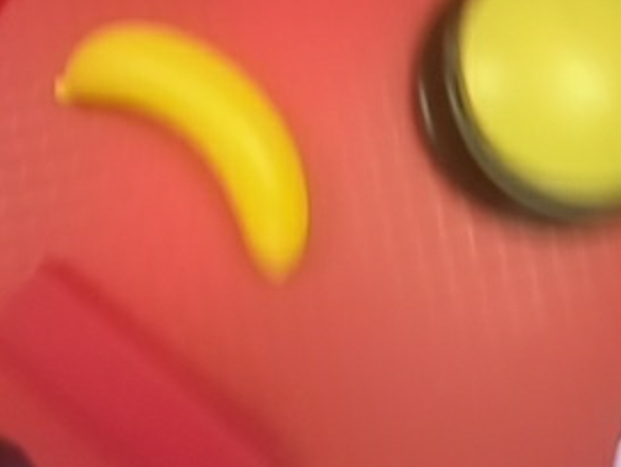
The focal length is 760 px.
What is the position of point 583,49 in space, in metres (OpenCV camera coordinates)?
(0.071, -0.048, 0.193)

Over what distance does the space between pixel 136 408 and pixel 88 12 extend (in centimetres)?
12.0

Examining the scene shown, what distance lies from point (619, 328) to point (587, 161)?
6.0cm

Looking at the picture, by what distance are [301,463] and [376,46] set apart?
0.127 m

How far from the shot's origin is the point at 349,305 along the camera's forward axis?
225 millimetres

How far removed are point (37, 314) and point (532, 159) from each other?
14.5cm

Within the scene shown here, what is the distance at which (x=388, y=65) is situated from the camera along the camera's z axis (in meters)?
0.230

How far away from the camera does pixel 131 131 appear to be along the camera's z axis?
0.752 ft

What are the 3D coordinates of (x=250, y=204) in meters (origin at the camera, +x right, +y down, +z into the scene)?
(-0.017, -0.008, 0.215)

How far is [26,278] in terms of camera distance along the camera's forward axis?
0.226 meters

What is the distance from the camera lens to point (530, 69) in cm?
19.4

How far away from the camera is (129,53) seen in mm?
216

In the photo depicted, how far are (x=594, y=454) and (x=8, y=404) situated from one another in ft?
0.570

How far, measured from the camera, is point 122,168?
229mm

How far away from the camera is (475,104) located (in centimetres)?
19.7

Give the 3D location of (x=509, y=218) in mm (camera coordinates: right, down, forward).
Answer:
(60, -4, 226)

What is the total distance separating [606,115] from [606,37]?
0.81 inches

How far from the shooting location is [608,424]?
0.729ft
